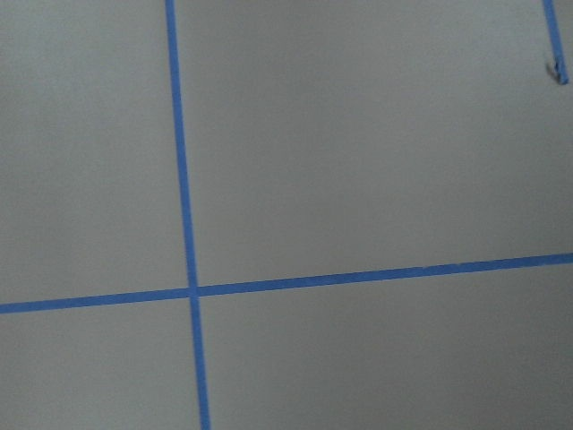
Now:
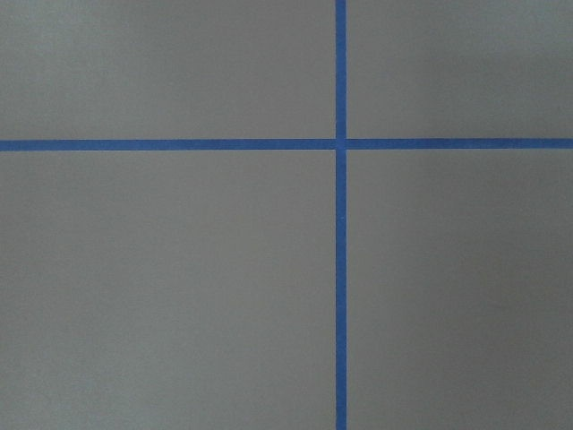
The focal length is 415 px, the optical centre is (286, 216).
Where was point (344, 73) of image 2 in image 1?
[192, 227]
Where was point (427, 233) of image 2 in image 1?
[279, 367]
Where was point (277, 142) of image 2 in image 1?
[138, 294]
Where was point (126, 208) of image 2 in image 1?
[12, 363]
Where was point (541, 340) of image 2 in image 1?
out of view
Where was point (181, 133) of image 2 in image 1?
[55, 292]
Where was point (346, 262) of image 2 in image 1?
[207, 400]
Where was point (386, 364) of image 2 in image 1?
out of view
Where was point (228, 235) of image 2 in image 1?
[100, 382]
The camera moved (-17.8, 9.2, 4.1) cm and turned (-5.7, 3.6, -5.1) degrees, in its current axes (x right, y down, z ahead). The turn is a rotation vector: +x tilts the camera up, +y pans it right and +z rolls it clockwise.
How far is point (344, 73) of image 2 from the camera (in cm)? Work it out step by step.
Match in image 1: (192, 227)
Lens distortion: small
Without the rotation = (192, 227) rotated by (5.7, -3.6, 5.1) degrees = (165, 176)
Shift in x = 165 − 344 = -179 px
Pixels from centre = 165 − 286 = -121 px
Depth = (focal length × move right − pixels from centre × move ahead) ÷ shift = (415 × (-17.8) − (-121) × 4.1) ÷ (-179) = (-7387 − (-496.1)) ÷ (-179) = -6890.9 ÷ (-179) = 38.5 cm
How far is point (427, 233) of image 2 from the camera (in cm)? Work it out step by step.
Match in image 1: (279, 367)
Lens distortion: small
Without the rotation = (279, 367) rotated by (5.7, -3.6, 5.1) degrees = (242, 320)
Shift in x = 242 − 427 = -185 px
Pixels from centre = 242 − 286 = -44 px
Depth = (focal length × move right − pixels from centre × move ahead) ÷ shift = (415 × (-17.8) − (-44) × 4.1) ÷ (-185) = (-7387 − (-180.4)) ÷ (-185) = -7206.6 ÷ (-185) = 39.0 cm
